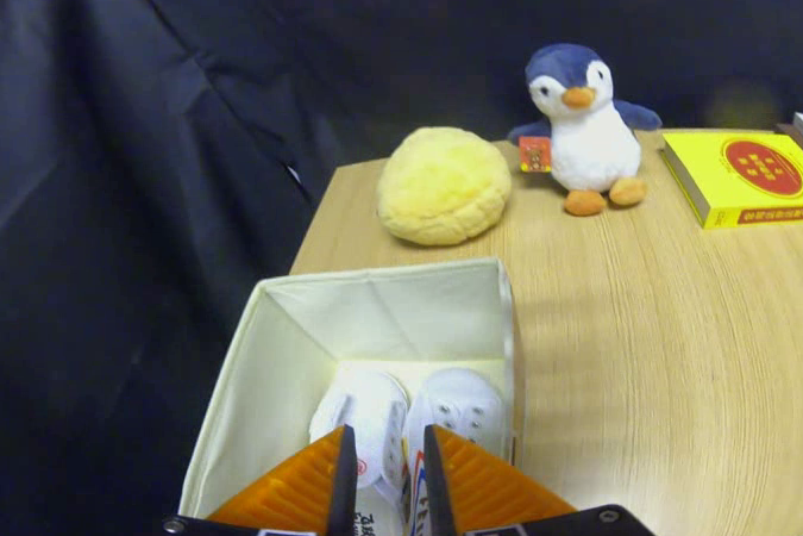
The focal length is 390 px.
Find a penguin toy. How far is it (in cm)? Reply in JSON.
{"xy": [595, 150], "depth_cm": 37.7}
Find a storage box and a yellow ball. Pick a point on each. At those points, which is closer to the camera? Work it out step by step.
Storage box: pixel (415, 319), depth ≈ 30.2 cm
Yellow ball: pixel (447, 180), depth ≈ 40.3 cm
Depths: 30.2 < 40.3
Closer to the camera: storage box
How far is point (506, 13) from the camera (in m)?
0.476
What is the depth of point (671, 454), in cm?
22.7
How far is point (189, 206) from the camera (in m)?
0.799
